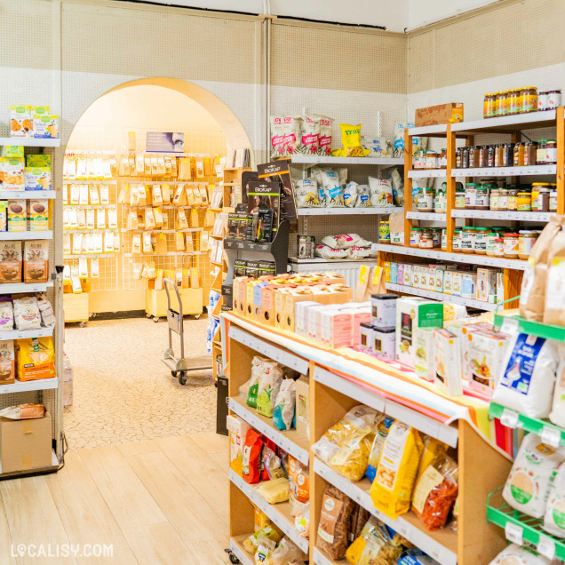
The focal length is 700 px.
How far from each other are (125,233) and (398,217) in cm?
568

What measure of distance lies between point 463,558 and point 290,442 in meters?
1.08

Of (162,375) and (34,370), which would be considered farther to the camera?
(162,375)

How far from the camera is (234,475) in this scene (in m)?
3.54

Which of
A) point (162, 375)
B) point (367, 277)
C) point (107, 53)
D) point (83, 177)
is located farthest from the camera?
point (83, 177)

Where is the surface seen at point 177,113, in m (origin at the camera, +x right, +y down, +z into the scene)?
(-1.58, -2.54, 10.48)

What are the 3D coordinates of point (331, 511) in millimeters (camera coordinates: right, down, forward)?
(191, 887, 2703)

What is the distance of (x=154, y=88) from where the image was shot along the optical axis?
1025 cm

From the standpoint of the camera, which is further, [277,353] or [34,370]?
[34,370]

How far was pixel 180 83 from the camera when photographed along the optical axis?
552 centimetres

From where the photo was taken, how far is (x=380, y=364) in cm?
250

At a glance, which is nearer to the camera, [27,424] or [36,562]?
[36,562]

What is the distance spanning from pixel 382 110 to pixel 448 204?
1666 millimetres

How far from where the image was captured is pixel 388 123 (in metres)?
6.20

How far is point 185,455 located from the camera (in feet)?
16.3

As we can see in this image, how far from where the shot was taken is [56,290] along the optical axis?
16.1ft

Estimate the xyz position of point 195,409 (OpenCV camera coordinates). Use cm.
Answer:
(-75, 110, 604)

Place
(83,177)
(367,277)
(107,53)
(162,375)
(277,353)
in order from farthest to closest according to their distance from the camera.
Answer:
(83,177) > (162,375) > (107,53) > (367,277) > (277,353)

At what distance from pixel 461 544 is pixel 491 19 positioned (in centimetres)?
434

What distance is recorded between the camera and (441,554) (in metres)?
2.07

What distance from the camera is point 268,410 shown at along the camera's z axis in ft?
10.8

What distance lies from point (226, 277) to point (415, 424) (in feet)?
12.8

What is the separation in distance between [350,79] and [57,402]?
357 centimetres
